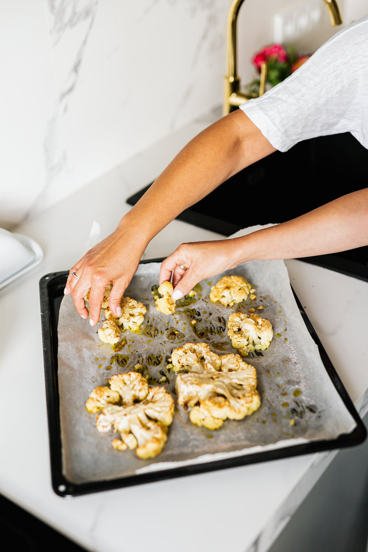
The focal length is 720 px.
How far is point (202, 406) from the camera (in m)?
0.94
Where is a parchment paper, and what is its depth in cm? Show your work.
Location: (188, 441)
Edge pixels: (60, 395), (323, 366)
Span in the image = √((323 − 60)² + (395 − 366)²) = 265 px
True span ≈ 36.0 cm
Depth = focal length × true span / span in the image = 720 × 36.0 / 265 = 97.8 cm
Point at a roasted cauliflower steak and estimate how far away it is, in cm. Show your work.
Location: (136, 415)
Edge pixels: (121, 374), (153, 457)
Span in the image = √((153 − 121)² + (457 − 374)²) = 89 px
True span ≈ 11.5 cm
Depth = focal length × true span / span in the image = 720 × 11.5 / 89 = 93.0 cm
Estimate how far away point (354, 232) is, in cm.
103.2
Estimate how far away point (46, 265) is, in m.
1.26
